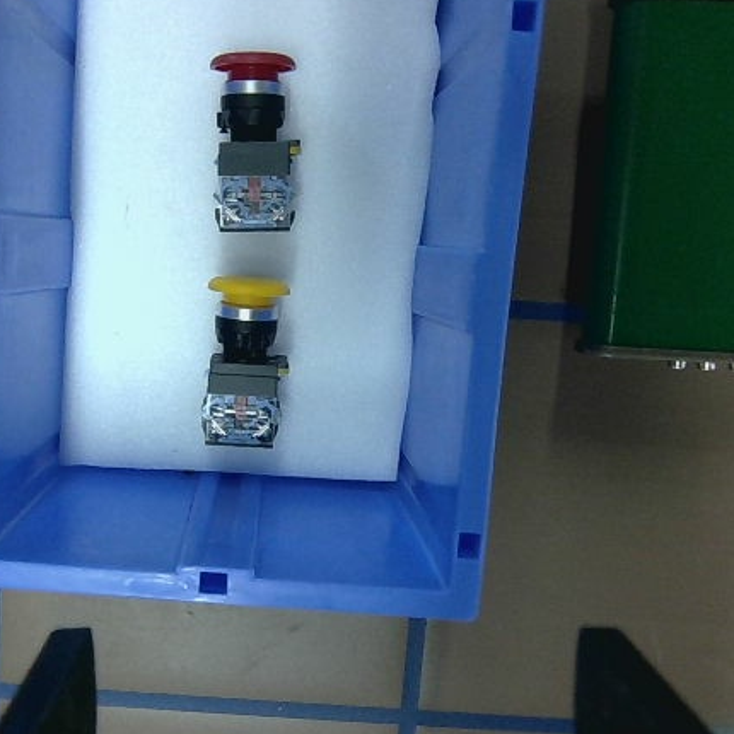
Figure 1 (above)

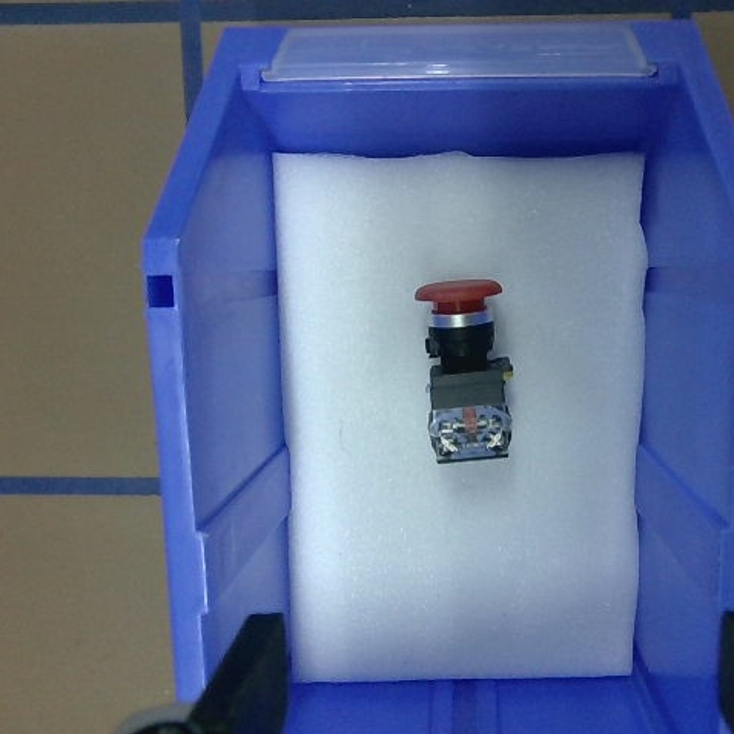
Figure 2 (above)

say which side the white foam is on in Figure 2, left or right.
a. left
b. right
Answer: b
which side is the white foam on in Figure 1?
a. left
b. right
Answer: a
